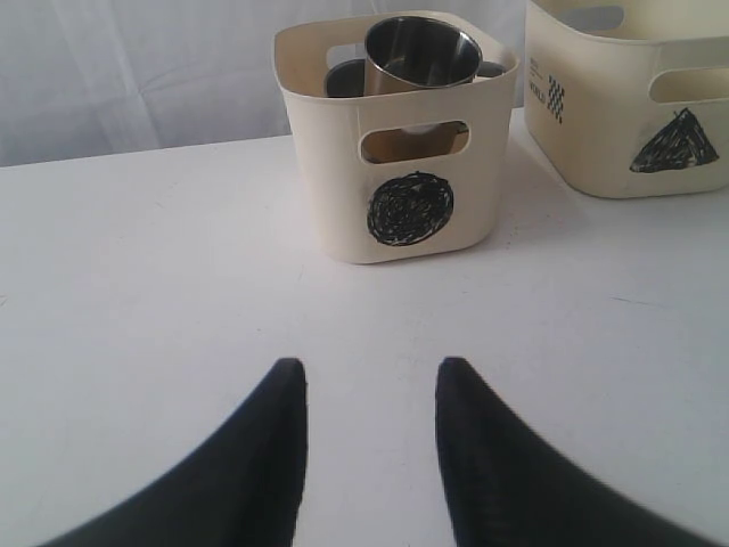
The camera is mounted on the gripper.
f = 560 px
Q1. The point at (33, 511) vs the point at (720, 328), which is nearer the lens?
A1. The point at (33, 511).

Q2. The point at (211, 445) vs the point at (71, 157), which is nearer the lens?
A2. The point at (211, 445).

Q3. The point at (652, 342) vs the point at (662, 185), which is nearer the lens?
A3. The point at (652, 342).

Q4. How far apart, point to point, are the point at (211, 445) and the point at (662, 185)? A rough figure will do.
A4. About 558 millimeters.

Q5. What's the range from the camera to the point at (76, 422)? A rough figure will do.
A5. About 375 millimeters.

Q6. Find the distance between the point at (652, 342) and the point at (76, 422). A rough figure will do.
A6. About 397 millimeters.

